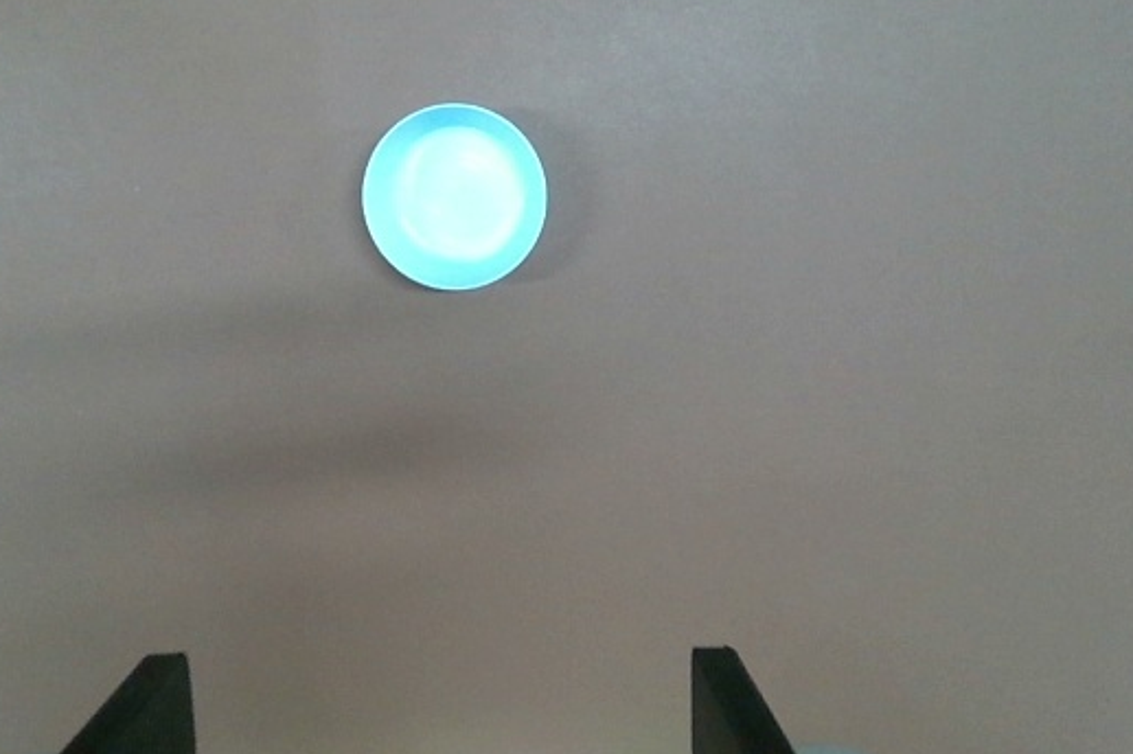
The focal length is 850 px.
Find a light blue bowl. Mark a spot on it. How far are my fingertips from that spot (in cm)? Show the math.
Where the fingertips would meet: pixel (442, 663), depth ≈ 16.4 cm
Light blue bowl: pixel (456, 180), depth ≈ 58.5 cm
Ahead = object depth − fingertip depth = 58.5 − 16.4 = 42.1 cm
Right of the fingertips ≈ -1.8 cm
Down from the fingertips ≈ -17.9 cm
Straight-line distance = √(ahead² + right² + down²) = √(42.1² + (-1.8)² + (-17.9)²) = 45.8 cm
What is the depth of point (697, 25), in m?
0.561
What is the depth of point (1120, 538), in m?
0.627
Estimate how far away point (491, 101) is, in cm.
57.7
